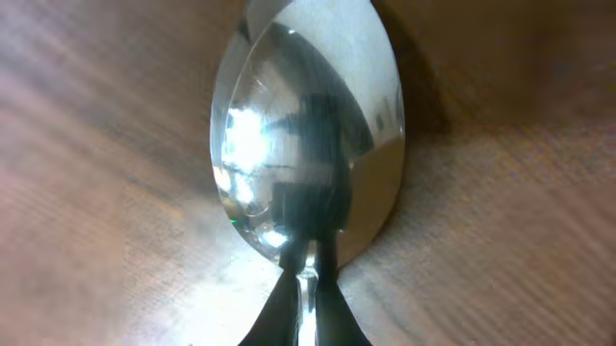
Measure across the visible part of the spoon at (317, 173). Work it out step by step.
Actual size ≈ 4.6 cm
Endpoints: (215, 173), (400, 173)
Size in pixels = 400 − 215 = 185 px
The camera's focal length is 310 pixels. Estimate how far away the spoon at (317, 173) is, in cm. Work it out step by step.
Distance from the camera = focal length × actual size / size in pixels = 310 × 4.6 / 185 = 7.7 cm
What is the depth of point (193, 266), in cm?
9.6
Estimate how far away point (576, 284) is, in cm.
9.5
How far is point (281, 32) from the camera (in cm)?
6.6
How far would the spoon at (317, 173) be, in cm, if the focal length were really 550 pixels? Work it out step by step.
Distance from the camera = focal length × actual size / size in pixels = 550 × 4.6 / 185 = 13.7 cm
